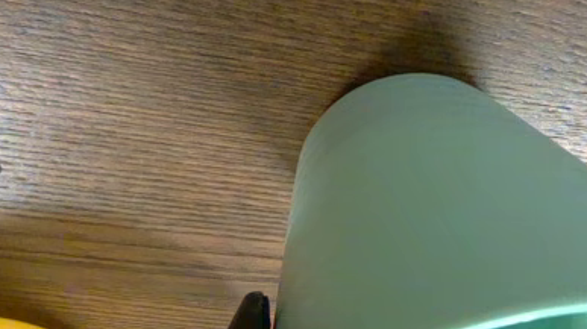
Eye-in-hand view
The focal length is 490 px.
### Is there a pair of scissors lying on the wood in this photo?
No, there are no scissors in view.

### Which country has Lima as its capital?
Peru

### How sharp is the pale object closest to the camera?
Soft and slightly blurry

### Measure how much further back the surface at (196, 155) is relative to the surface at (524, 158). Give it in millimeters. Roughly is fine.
approximately 49 millimeters

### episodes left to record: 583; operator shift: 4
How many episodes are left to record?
583 episodes

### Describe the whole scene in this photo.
A smooth, pale grey-green object that looks like a cup fills much of the right side, close to the camera. Behind it is a brown surface with visible wood grain and some shadows. A bit of something yellow shows in the bottom left corner, and a small dark shape pokes in at the bottom edge.

